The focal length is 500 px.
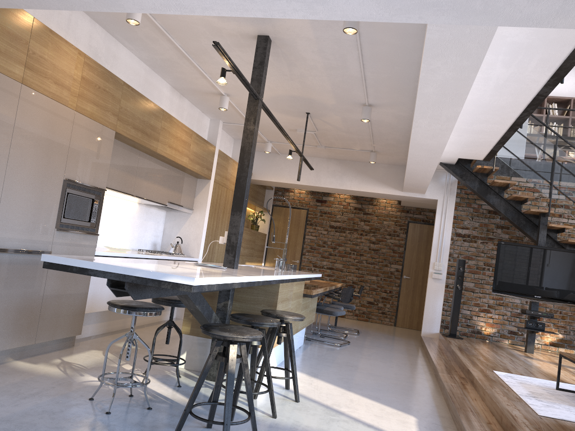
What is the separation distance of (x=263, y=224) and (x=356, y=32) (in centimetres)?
724

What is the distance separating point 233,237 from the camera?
4045mm

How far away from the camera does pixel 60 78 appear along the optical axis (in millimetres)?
3811

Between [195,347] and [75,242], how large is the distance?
136 cm

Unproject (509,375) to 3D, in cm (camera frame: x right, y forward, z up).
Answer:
(222, 499, -152)

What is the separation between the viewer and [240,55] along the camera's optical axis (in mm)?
4672

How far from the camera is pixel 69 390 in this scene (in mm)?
3248

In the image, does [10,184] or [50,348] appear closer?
[10,184]

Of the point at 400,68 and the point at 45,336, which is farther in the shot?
the point at 400,68

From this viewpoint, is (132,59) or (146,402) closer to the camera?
(146,402)

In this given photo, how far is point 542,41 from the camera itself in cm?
361

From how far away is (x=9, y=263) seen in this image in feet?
11.6

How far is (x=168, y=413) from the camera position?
3081mm

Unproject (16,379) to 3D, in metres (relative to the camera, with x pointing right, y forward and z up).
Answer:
(-1.81, 3.32, -1.05)

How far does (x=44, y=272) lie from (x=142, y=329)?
2.07 metres

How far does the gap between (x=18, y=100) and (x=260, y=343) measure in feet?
7.71

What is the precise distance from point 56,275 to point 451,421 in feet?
10.9

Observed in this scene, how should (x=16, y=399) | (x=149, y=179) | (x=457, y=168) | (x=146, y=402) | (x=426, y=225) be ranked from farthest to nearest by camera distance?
(x=426, y=225), (x=457, y=168), (x=149, y=179), (x=146, y=402), (x=16, y=399)

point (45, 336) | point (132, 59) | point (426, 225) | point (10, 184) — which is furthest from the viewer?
point (426, 225)

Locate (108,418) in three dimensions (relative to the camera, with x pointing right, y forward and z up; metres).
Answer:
(-1.03, 2.86, -1.12)

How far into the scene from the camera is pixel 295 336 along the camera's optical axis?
222 inches

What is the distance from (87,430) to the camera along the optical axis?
2.65 metres

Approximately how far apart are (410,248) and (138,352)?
6.63m
